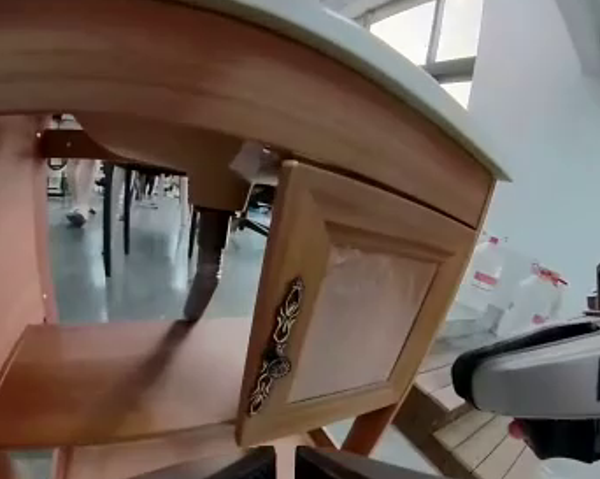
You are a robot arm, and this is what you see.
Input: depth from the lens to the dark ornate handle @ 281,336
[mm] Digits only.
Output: 211
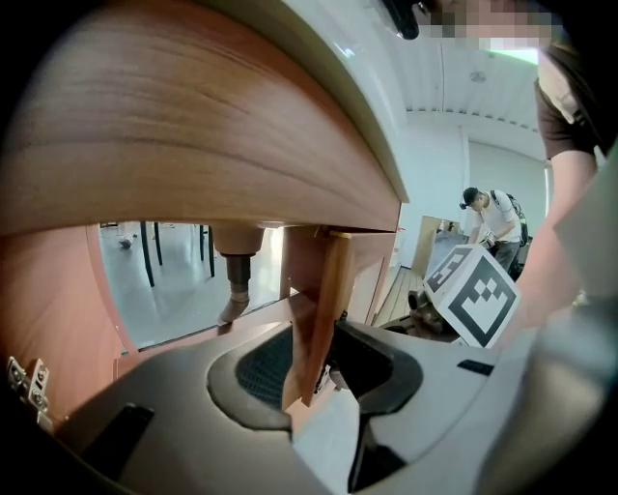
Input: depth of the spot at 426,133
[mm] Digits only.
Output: 1766
